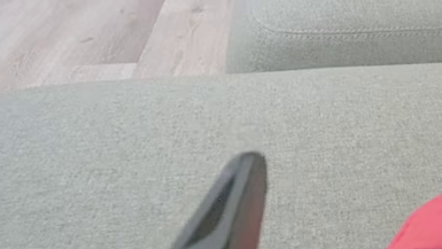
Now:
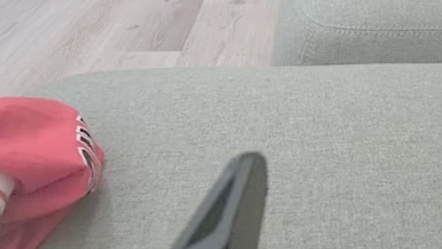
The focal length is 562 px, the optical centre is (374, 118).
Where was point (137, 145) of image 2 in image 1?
[67, 163]
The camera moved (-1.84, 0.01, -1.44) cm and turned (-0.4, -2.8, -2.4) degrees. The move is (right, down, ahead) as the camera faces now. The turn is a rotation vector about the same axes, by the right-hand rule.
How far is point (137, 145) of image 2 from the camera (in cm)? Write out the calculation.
Match in image 1: (67, 163)
Lens distortion: small
With the camera's turn undone = (67, 163) rotated by (0.4, 2.8, 2.4) degrees = (100, 146)
Disparity in x = 100 - 137 = -37 px
Pixels from centre = 100 - 374 = -274 px
Depth = (focal length * move right - pixels from centre * move ahead) / disparity = (562 * (-1.84) - (-274) * (-1.44)) / (-37) = (-1034.08 - 394.56) / (-37) = -1428.64 / (-37) = 38.6 cm
